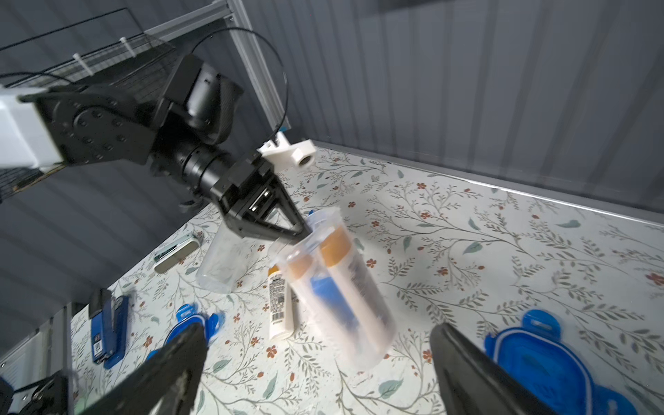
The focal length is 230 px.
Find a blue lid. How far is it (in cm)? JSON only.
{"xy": [526, 349], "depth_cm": 26.8}
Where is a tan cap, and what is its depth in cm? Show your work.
Position in the image: (335, 247)
Edges: (323, 258), (347, 236)
Size in the image = sqrt((347 - 323)^2 + (258 - 236)^2) = 33 px
True size ≈ 3.0 cm
Depth = focal length * true size / size in the image = 230 * 3.0 / 33 = 20.9 cm
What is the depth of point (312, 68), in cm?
61.1
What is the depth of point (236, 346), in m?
0.370
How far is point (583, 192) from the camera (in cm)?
37.9
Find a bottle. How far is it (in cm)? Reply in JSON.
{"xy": [282, 329], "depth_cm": 33.9}
